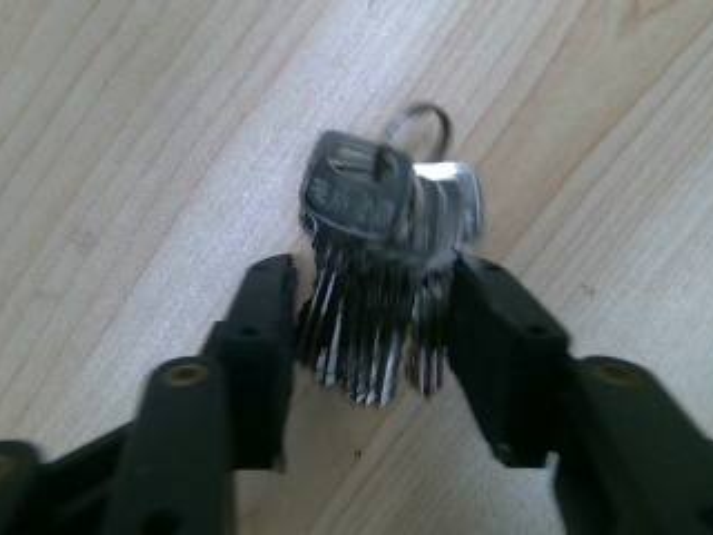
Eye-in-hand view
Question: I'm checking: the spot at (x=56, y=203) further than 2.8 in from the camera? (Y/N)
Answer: Y

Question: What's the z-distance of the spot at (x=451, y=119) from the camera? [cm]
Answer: 11.1 cm

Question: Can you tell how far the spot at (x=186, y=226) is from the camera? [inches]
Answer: 4.3 in

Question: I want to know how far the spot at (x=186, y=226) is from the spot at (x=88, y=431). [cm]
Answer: 5.5 cm

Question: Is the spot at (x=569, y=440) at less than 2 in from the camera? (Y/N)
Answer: N

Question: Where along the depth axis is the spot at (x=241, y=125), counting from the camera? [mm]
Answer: 109 mm

